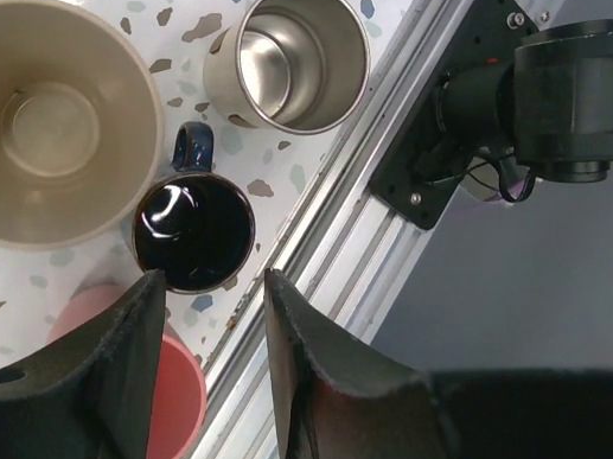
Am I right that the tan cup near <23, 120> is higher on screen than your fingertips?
Yes.
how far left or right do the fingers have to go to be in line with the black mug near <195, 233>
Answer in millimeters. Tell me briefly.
20 millimetres left, more or less.
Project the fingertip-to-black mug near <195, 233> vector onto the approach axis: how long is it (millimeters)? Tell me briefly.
86 millimetres more.
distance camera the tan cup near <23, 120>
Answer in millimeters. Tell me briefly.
Approximately 269 millimetres.
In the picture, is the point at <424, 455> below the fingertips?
Yes.
